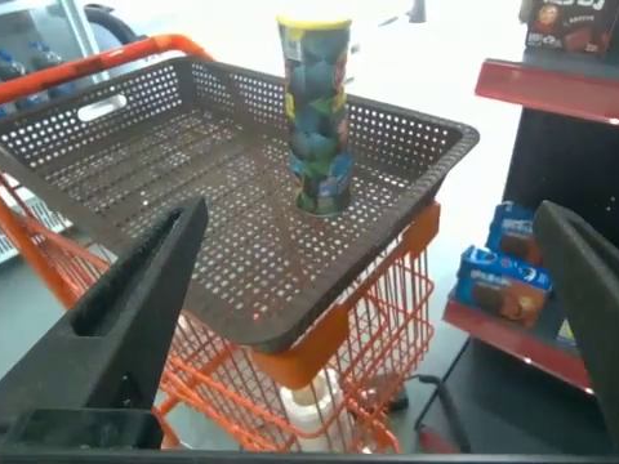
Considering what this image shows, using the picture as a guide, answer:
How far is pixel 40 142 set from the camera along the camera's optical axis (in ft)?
1.815

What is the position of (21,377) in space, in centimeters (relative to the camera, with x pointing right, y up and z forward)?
(-4.7, -2.4, 7.3)

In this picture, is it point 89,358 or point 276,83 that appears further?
point 276,83

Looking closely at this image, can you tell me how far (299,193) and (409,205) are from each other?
13.2 centimetres

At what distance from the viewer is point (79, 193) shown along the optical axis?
0.531 m

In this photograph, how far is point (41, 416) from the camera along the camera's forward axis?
0.217 ft

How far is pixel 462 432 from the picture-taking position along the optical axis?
0.993 meters

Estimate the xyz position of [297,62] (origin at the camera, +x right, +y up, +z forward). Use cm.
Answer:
(-0.9, 14.1, 36.0)

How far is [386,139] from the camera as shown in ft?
1.656

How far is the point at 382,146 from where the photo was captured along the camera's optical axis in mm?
511

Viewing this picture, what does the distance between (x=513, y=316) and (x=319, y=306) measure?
0.455 m

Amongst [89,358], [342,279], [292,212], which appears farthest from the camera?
[292,212]

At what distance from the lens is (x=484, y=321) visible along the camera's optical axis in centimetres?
66.5

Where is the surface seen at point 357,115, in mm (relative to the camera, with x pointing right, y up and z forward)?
(58, 138, 508)

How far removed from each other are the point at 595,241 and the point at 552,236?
0.040 feet

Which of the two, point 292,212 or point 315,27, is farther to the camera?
point 292,212

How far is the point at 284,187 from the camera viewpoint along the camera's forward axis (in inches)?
20.12

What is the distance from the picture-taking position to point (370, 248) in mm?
339

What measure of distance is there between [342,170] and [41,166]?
388 millimetres

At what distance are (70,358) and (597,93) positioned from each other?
47.3 cm

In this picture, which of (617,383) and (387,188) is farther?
(387,188)

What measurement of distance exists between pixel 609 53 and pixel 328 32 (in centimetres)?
30.4

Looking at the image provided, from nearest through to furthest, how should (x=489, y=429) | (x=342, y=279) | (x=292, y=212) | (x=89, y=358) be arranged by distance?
1. (x=89, y=358)
2. (x=342, y=279)
3. (x=292, y=212)
4. (x=489, y=429)
